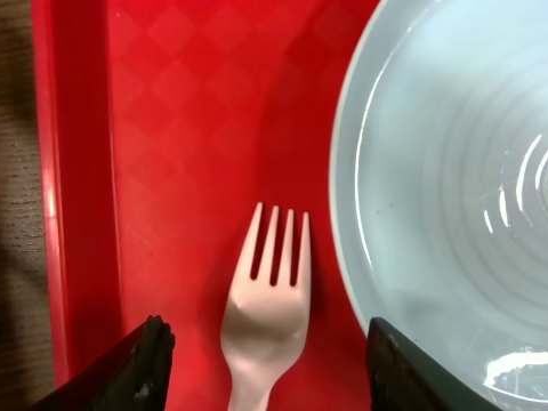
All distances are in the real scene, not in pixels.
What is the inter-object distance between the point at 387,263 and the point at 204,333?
64 millimetres

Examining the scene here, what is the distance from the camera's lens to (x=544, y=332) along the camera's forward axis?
128 millimetres

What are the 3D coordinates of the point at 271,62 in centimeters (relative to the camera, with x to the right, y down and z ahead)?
(-0.1, -4.7, 12.2)

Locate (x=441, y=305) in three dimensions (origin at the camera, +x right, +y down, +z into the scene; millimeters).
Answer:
(56, 33, 124)

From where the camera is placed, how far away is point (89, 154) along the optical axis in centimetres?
11.2

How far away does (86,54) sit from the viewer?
112 millimetres

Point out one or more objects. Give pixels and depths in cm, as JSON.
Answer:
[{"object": "red tray", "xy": [178, 136], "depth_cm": 12.0}, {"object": "white fork", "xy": [272, 307], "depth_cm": 11.5}, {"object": "white plate", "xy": [486, 171], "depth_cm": 12.5}]

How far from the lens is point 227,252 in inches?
4.79

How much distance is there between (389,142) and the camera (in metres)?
0.12

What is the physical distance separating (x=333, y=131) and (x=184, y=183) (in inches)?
2.00

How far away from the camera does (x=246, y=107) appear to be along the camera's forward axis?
122 millimetres

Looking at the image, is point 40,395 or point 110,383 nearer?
point 110,383

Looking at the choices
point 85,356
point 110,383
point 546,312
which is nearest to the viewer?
point 110,383

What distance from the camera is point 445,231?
0.407 feet

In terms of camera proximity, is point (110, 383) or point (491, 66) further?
point (491, 66)

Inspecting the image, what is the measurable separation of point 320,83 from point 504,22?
2.56 inches

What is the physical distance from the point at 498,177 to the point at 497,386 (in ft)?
0.23

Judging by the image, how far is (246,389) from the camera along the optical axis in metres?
0.12
